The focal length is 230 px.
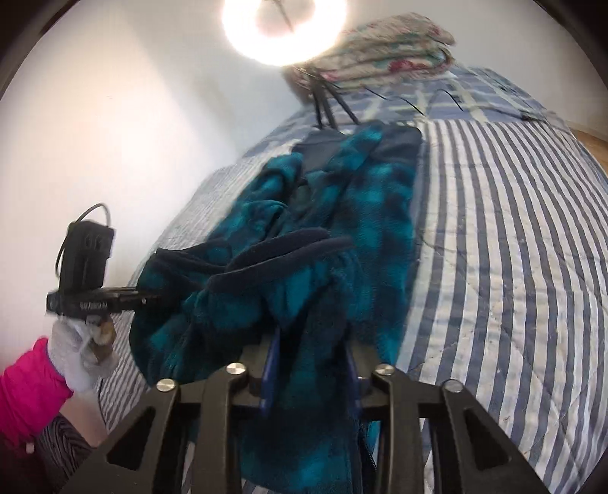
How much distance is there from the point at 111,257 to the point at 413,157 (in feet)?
2.230

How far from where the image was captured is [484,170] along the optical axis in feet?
0.734

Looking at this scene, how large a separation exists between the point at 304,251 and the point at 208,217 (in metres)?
0.432

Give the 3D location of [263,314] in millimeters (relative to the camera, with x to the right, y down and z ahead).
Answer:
(-21, 24, 110)

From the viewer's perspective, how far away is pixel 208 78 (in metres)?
0.574

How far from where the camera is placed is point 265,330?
10.7 centimetres

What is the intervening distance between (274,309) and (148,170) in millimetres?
646

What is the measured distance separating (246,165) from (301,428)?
0.621 m

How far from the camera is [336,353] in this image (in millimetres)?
105

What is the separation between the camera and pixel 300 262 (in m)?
0.109

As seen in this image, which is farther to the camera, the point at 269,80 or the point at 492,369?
the point at 269,80

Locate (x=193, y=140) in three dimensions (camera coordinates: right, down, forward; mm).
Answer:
(-356, -390, 603)

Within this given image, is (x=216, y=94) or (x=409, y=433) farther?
(x=216, y=94)

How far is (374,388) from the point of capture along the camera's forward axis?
0.243ft

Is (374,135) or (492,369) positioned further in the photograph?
(374,135)

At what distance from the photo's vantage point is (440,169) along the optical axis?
25.9 centimetres

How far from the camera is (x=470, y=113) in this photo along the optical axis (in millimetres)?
341

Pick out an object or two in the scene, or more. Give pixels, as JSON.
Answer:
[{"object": "blue-and-white striped bed quilt", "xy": [512, 247]}]
